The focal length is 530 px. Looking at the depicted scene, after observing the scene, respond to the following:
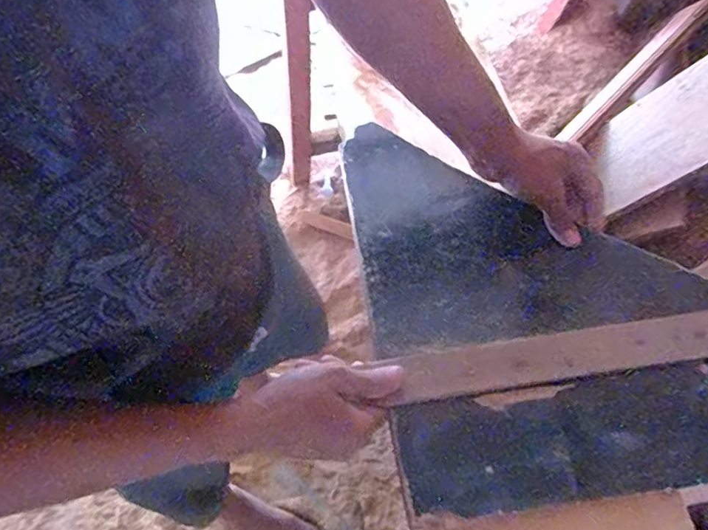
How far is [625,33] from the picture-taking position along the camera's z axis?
1.353 m

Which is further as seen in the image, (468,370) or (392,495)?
(392,495)

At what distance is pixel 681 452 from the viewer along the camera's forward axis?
1.427 feet

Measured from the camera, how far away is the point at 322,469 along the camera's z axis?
114.7 cm

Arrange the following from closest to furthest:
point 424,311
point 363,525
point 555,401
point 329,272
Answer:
point 555,401 → point 424,311 → point 363,525 → point 329,272

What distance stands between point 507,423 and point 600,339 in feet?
0.384

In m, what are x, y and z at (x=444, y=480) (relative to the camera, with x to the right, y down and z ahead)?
(0.072, 0.173, 0.428)

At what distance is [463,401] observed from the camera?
1.504 ft

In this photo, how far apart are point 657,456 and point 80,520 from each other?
1.113 meters

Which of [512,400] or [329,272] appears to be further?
[329,272]

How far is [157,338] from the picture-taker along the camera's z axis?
1.350 ft

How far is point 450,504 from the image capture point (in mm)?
419

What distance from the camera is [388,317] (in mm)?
498

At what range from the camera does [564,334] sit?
484 mm

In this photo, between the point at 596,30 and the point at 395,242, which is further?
the point at 596,30

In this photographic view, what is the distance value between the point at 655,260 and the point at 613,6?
1.107 meters

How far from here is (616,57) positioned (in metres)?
1.365

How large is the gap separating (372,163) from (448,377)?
25.1 centimetres

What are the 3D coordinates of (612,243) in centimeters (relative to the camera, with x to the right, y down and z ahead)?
(24.8, -2.0, 52.7)

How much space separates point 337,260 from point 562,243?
2.916 ft

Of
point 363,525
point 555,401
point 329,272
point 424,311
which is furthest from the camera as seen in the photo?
point 329,272

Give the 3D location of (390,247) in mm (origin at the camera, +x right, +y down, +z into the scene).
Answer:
(36, -17, 540)

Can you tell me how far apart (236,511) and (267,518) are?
6.7cm
